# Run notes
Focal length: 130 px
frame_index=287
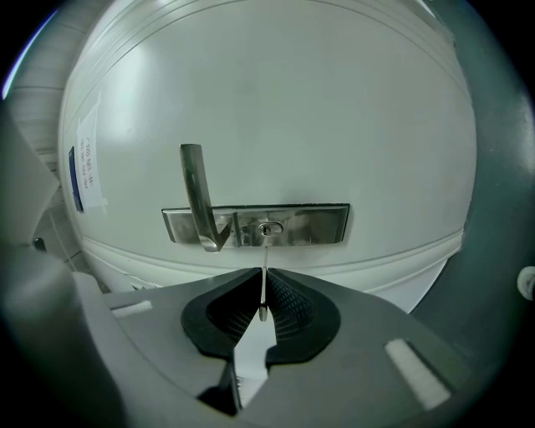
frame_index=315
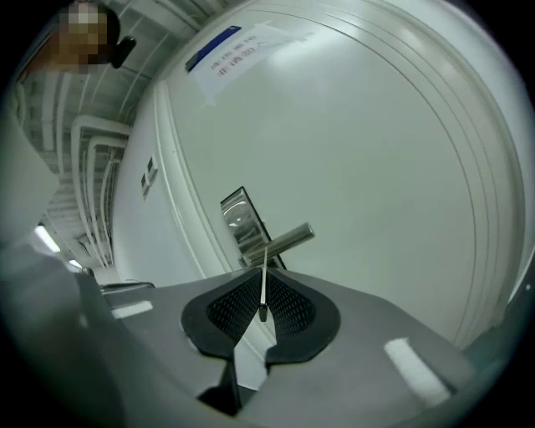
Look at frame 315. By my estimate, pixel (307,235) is nineteen centimetres from the camera.
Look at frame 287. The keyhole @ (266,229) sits nineteen centimetres from the camera.
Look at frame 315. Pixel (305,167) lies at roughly nineteen centimetres from the camera.
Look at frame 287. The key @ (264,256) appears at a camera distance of twenty-one centimetres.
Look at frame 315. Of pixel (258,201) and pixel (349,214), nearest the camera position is pixel (349,214).
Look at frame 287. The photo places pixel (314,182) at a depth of seventeen centimetres.
